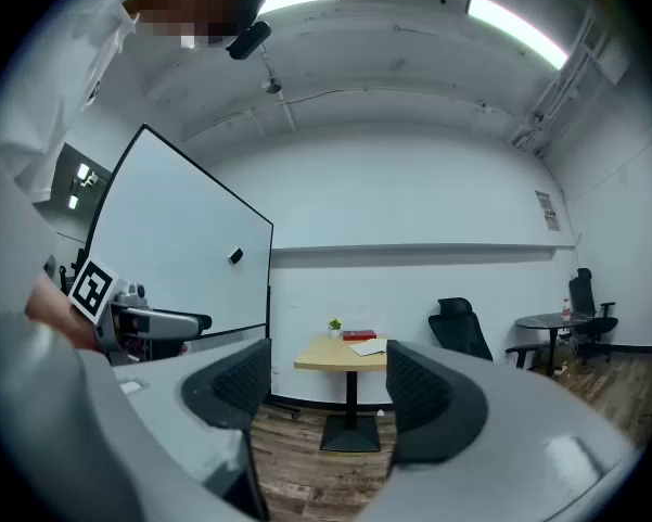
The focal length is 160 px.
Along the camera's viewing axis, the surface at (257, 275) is 1.23 meters out.
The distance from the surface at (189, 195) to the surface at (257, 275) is 0.74 meters.
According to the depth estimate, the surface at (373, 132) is 1.58 meters from the camera.
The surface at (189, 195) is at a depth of 0.66 meters.
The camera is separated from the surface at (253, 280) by 1.17 meters.
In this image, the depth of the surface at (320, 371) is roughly 1.28 meters.
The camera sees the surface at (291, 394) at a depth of 1.27 meters.
